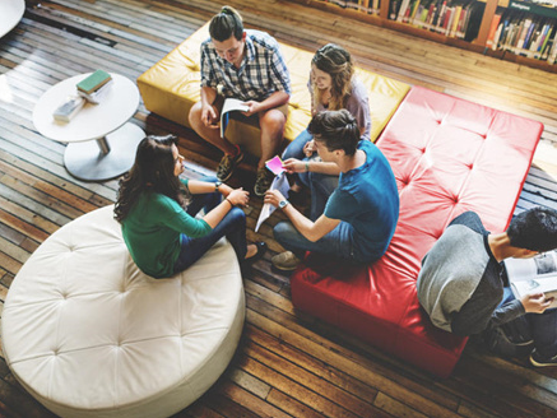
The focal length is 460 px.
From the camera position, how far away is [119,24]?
4711 mm

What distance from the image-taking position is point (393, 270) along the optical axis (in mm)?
2414

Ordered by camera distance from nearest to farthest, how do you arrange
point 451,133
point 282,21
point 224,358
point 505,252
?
1. point 505,252
2. point 224,358
3. point 451,133
4. point 282,21

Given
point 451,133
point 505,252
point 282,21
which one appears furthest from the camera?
point 282,21

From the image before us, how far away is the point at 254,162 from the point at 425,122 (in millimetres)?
1262

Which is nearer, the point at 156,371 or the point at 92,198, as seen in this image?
the point at 156,371

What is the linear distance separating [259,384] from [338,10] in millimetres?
3753

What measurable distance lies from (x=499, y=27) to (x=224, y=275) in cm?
333

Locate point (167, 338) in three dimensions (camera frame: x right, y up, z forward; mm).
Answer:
(-523, -610, 2248)

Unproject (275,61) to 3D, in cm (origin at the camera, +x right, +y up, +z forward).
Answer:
(-2, 95, 295)

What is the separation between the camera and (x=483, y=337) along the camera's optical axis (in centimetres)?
249

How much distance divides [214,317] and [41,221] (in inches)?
66.5

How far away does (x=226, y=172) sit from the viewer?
132 inches

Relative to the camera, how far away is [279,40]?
4493 mm

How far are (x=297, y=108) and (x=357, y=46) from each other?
1509 millimetres

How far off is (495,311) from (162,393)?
5.14 feet

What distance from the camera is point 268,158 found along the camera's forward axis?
3182 mm

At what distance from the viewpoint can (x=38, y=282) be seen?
2.47 m

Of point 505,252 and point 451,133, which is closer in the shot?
point 505,252

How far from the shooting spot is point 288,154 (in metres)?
2.95

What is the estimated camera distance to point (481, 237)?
6.61 ft

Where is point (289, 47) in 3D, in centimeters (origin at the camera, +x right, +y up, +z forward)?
(10, 133, 377)
